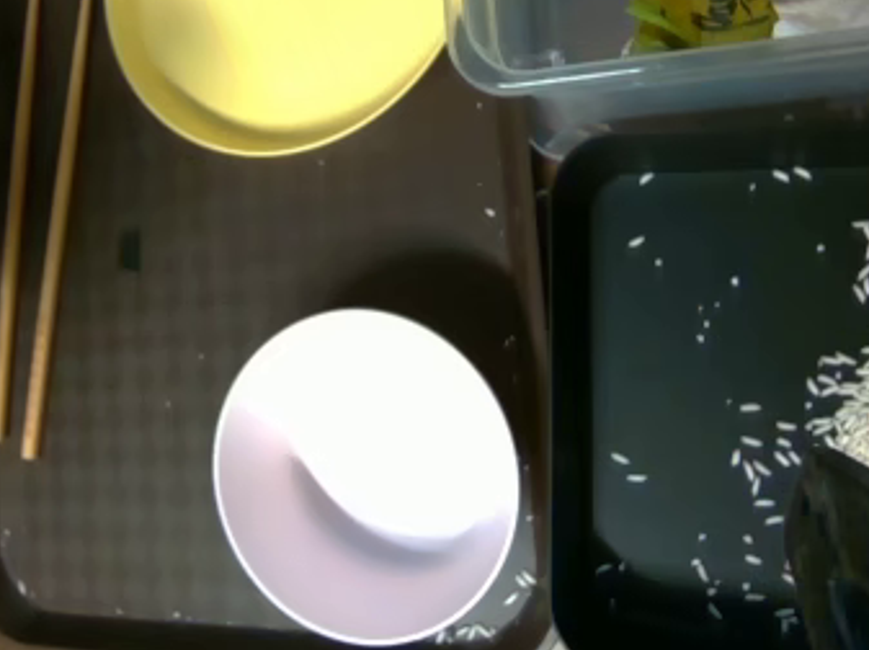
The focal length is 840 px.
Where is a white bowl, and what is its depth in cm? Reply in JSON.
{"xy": [367, 473], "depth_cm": 35.0}
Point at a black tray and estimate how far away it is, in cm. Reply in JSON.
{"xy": [648, 383], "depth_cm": 31.6}
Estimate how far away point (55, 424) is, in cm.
41.2
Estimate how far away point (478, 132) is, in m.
0.350
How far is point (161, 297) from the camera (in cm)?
39.7
